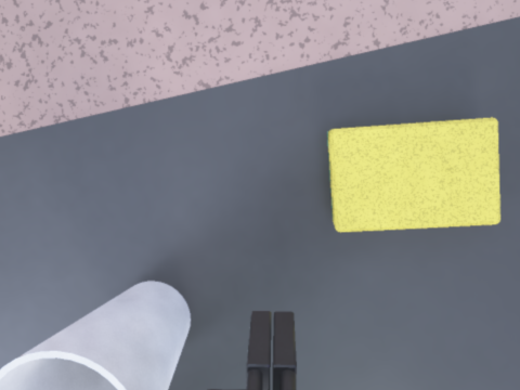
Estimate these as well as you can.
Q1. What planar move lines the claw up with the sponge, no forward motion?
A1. 84 mm to the right, 28 mm up

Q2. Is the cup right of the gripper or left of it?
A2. left

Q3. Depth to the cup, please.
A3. 177 mm

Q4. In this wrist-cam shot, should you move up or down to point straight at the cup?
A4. down

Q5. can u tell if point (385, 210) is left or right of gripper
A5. right

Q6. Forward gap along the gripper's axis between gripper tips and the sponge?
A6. 96 mm

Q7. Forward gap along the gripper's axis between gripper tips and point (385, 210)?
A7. 91 mm

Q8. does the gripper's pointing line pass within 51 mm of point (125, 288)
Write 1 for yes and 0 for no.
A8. 0

